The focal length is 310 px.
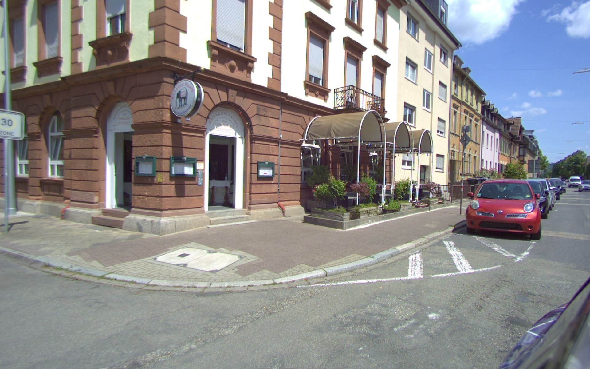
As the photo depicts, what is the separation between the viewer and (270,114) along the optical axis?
10219mm

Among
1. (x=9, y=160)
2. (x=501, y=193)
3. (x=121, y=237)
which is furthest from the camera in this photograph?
(x=9, y=160)

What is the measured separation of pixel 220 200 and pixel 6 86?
9259 millimetres

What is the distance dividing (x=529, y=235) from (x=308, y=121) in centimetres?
767

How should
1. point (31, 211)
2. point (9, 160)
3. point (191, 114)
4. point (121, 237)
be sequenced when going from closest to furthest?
point (121, 237) < point (191, 114) < point (31, 211) < point (9, 160)

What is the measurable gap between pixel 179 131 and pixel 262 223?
336cm

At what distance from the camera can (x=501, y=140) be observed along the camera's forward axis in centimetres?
4077

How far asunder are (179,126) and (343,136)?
204 inches

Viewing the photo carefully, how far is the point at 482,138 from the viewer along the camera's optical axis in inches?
1309

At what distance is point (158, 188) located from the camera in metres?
7.67

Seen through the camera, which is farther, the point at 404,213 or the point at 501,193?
the point at 404,213

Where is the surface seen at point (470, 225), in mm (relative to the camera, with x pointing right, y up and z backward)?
(4921, -1180, -8379)

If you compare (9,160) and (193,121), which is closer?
(193,121)

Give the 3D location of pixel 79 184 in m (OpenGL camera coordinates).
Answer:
(-6.40, -0.09, -9.21)

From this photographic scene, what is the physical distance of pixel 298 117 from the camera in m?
11.5

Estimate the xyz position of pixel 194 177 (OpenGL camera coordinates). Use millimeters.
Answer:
(-2597, 83, -8223)

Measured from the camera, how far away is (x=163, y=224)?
7.52 m

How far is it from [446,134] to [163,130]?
23381 millimetres

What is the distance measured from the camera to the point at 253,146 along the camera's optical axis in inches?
382

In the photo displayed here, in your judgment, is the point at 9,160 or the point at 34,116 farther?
the point at 9,160

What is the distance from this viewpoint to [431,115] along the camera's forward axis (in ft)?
73.8

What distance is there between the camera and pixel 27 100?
428 inches

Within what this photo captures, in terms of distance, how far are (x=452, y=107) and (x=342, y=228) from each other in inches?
866
